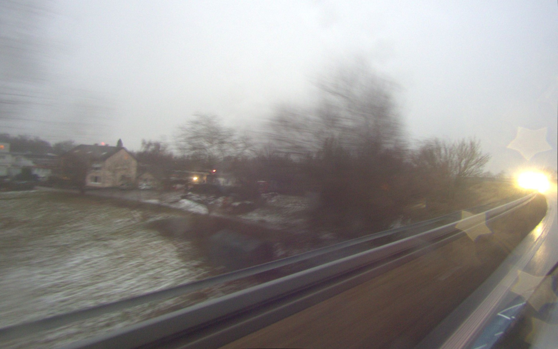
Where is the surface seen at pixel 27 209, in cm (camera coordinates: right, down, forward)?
(-621, 92, 723)

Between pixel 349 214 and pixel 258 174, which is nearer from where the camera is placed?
pixel 349 214

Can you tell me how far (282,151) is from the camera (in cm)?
822

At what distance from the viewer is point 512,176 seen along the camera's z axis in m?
52.6

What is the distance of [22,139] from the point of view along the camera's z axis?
851 centimetres

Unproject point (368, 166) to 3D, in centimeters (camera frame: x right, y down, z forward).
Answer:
(264, -12, 813)

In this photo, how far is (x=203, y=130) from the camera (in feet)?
106

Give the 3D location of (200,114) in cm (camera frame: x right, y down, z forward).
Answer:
(-895, -657, 3466)

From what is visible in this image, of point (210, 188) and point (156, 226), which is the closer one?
point (156, 226)

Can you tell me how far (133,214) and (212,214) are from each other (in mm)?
32688

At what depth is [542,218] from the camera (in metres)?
10.2

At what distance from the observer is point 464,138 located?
28004 mm

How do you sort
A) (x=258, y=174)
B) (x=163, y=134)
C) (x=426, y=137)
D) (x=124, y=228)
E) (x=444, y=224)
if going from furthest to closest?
(x=163, y=134) → (x=124, y=228) → (x=444, y=224) → (x=426, y=137) → (x=258, y=174)

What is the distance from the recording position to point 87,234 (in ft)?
93.3

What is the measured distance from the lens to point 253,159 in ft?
30.9

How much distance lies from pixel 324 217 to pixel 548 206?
43.7ft

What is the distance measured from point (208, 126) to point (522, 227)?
3090 centimetres

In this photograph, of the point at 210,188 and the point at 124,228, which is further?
the point at 210,188

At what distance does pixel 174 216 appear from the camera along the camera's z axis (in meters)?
41.3

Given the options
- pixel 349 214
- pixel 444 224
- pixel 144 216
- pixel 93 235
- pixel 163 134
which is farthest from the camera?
pixel 144 216

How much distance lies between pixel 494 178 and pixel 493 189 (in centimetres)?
1972

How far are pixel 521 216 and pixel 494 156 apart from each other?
2044cm

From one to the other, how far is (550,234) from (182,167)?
2973cm
